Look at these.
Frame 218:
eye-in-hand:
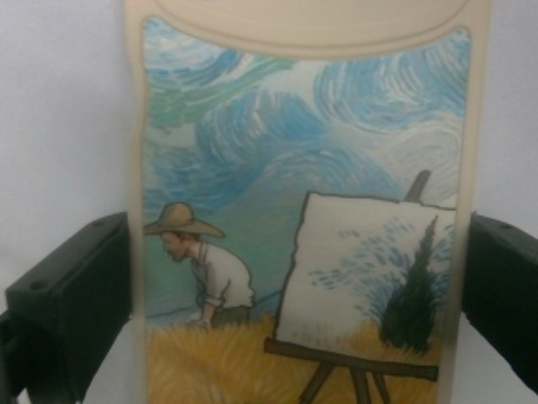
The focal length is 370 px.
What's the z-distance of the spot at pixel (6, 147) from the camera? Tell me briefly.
The depth is 0.098 meters.
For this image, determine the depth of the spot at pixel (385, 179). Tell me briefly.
That's 0.077 meters.
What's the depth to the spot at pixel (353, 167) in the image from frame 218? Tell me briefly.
I'd estimate 0.077 meters.
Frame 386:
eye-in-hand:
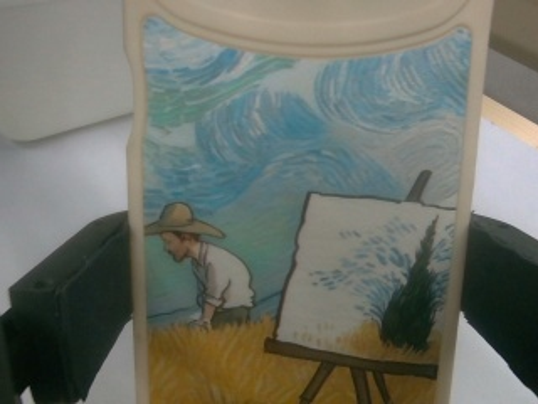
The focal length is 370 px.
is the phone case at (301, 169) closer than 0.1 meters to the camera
Yes
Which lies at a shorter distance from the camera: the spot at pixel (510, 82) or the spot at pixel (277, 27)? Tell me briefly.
The spot at pixel (277, 27) is nearer the lens.
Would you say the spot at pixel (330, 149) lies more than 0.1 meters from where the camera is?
No
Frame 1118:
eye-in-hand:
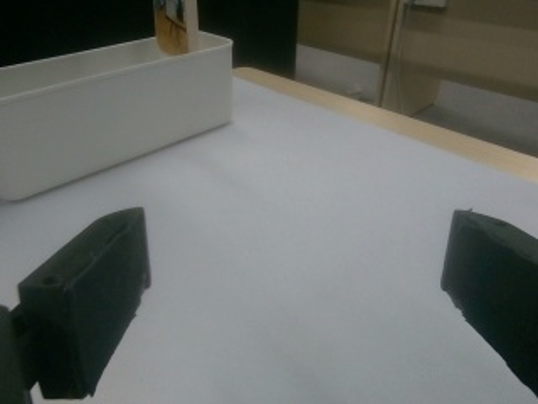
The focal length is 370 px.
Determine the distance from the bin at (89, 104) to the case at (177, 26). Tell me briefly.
Close to 0.129 meters.
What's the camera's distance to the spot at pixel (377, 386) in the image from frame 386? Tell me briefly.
It's 0.083 meters away.
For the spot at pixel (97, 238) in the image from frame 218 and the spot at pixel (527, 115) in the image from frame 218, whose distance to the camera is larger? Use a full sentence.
My answer is the spot at pixel (527, 115) in the image from frame 218.
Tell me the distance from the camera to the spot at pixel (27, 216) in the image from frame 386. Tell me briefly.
0.207 meters or so.
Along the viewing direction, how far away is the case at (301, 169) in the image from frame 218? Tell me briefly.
Its depth is about 0.077 meters.
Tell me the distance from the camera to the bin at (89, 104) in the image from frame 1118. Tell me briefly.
Estimated at 0.326 meters.
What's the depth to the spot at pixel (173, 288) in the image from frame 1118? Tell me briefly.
Roughly 0.249 meters.
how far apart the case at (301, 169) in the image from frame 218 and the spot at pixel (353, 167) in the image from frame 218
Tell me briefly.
Roughly 0.011 meters.
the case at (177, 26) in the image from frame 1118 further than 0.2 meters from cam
Yes
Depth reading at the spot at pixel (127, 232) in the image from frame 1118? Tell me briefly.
It's about 0.080 meters away.
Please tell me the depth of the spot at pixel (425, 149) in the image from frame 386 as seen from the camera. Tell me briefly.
0.077 meters.
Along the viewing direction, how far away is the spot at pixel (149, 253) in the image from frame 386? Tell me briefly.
About 0.079 meters.
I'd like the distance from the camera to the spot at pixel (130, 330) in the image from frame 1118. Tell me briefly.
Roughly 0.223 meters from the viewpoint.
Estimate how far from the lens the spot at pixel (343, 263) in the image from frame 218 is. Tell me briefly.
Roughly 0.078 meters from the viewpoint.
